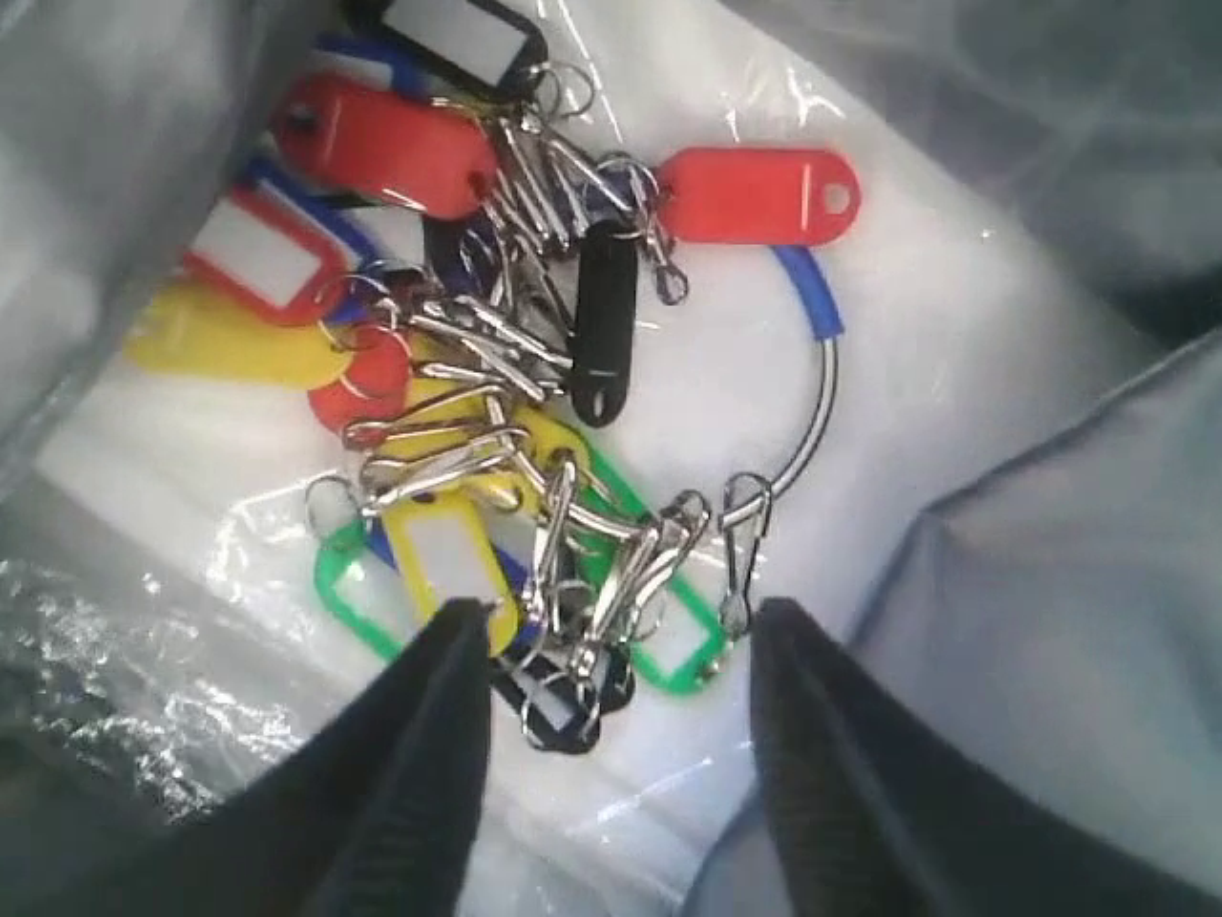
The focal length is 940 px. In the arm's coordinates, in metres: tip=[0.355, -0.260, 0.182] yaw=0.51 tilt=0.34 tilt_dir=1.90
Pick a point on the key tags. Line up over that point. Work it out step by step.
Key tags: at (518, 365)
Where the gripper would land: (587, 541)
Offset right in the picture: about -0.016 m
Offset up in the picture: about 0.040 m
Picture right, in the arm's axes = (cos(yaw), sin(yaw)) = (cos(0.51), sin(0.51)) = (0.873, 0.488)
Picture up, in the arm's axes = (-sin(yaw), cos(yaw)) = (-0.488, 0.873)
Move = offset right * picture right + offset up * picture up = -0.016 * (0.873, 0.488) + 0.040 * (-0.488, 0.873) = (-0.033, 0.027) m
Target = tip + move = (0.355, -0.260) + (-0.033, 0.027) = (0.322, -0.233) m
Length of the move = sqrt((-0.033)^2 + 0.027^2) = 0.043 m
Lined up to begin with (within 0.02 m)? 0.043 >= 0.02, so no
